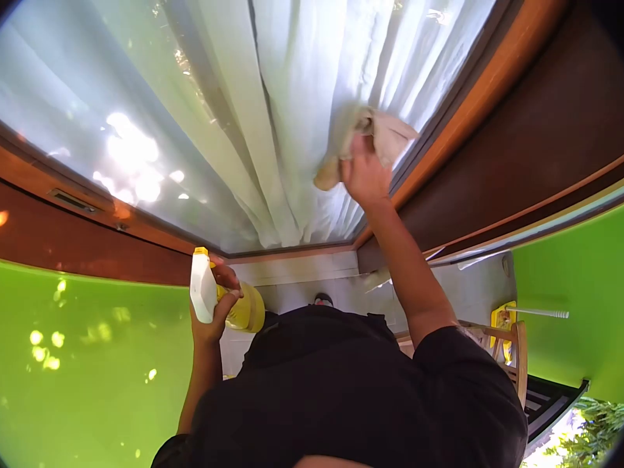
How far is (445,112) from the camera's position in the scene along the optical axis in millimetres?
276

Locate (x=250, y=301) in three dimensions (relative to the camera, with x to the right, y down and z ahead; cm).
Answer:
(-10.9, 12.0, 40.8)

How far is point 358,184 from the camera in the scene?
0.39 m

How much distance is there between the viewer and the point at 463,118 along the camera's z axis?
26.1cm

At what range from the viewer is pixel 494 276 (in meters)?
1.34

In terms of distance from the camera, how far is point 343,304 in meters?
1.27

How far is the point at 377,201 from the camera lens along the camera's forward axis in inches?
15.61

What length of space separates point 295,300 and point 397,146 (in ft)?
3.61

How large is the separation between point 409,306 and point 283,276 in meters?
1.01

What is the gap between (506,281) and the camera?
1.29 metres

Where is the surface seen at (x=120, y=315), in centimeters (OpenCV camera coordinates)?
(-63.5, 26.6, 57.5)

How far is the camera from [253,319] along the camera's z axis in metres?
0.40

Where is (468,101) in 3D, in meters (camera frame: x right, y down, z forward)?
(0.202, -0.172, 0.225)

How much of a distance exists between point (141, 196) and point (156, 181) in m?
0.06

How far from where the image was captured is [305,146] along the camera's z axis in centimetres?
38.0
